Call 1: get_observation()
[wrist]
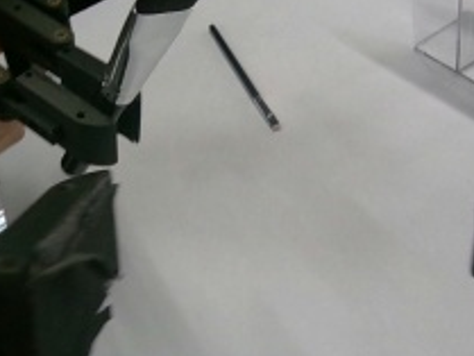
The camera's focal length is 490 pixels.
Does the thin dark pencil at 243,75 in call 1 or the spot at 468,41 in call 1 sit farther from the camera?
The thin dark pencil at 243,75 in call 1 is deeper.
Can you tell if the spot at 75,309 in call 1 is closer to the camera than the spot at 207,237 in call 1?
yes
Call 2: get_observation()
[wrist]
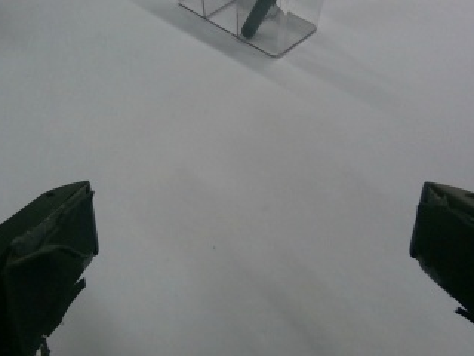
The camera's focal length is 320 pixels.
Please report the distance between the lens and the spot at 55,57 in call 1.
Somewhere near 7.5 inches.
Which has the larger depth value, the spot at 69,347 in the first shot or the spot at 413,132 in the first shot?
The spot at 413,132 in the first shot is the more distant one.
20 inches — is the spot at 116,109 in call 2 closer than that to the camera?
yes
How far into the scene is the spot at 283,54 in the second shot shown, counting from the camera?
The depth is 10.2 inches.
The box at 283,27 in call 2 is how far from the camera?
It's about 9.4 inches away.
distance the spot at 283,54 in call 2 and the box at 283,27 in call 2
Straight line: 1.0 inches.
